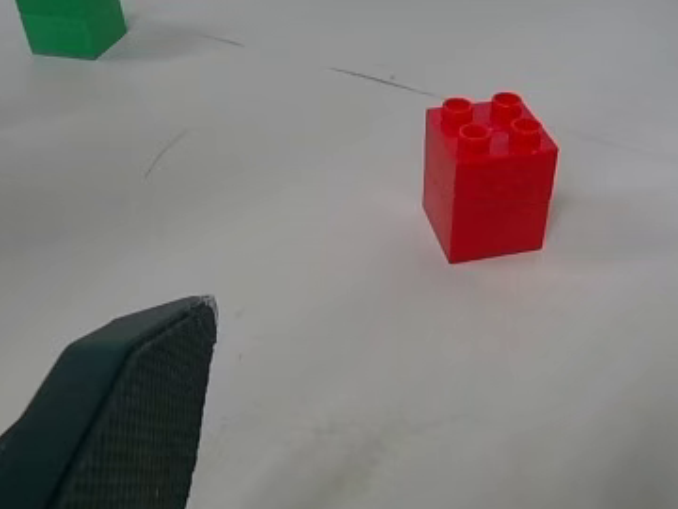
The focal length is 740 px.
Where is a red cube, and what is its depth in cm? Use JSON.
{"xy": [488, 155], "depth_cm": 19.4}
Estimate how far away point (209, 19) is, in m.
0.343
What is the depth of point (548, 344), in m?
0.186
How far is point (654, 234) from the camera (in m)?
0.219
